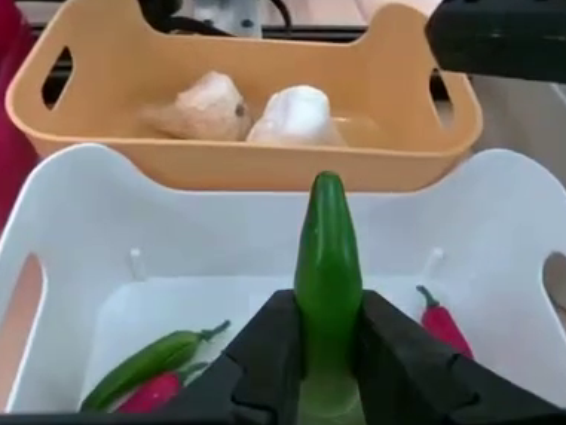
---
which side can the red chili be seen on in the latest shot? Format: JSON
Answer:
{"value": "left"}
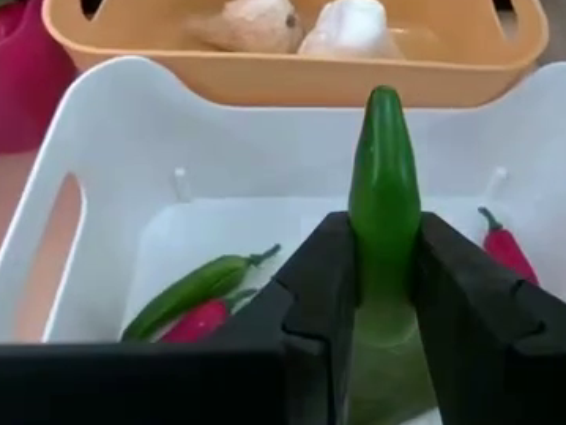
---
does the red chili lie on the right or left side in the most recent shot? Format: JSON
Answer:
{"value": "left"}
